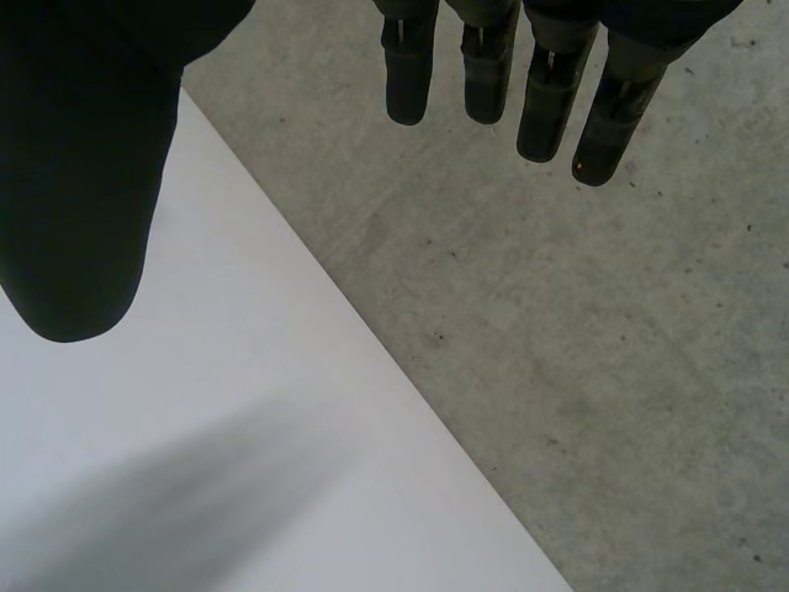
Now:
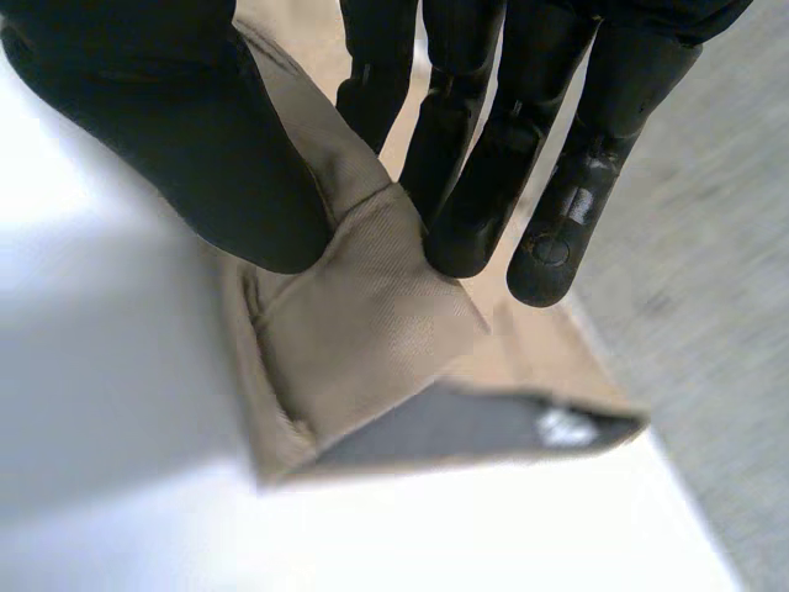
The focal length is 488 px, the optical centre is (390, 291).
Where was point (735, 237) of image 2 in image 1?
[475, 283]
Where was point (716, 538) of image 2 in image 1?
[505, 499]
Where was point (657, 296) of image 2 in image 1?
[436, 332]
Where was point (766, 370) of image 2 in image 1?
[510, 373]
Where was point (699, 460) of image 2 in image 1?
[485, 446]
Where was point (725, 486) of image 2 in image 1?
[503, 461]
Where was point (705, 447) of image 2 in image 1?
[487, 435]
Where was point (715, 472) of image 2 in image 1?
[496, 452]
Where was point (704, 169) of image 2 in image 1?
[448, 237]
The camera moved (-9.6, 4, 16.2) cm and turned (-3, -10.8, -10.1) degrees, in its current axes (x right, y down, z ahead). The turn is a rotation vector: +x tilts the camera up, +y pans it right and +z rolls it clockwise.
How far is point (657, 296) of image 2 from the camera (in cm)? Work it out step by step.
In image 1: (436, 332)
Lens distortion: small
With the camera's turn undone = (436, 332) rotated by (3, 10.8, 10.1) degrees = (525, 323)
Shift in x = 525 - 657 = -132 px
Pixels from centre = 525 - 390 = 135 px
Depth = (focal length * move right - pixels from centre * move ahead) / shift = (488 * (-9.6) - 135 * 16.2) / (-132) = (-4684.8 - 2187) / (-132) = -6871.8 / (-132) = 52.1 cm
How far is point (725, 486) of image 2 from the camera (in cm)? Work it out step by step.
In image 1: (503, 461)
Lens distortion: small
With the camera's turn undone = (503, 461) rotated by (3, 10.8, 10.1) degrees = (570, 468)
Shift in x = 570 - 725 = -155 px
Pixels from centre = 570 - 390 = 180 px
Depth = (focal length * move right - pixels from centre * move ahead) / shift = (488 * (-9.6) - 180 * 16.2) / (-155) = (-4684.8 - 2916) / (-155) = -7600.8 / (-155) = 49.0 cm
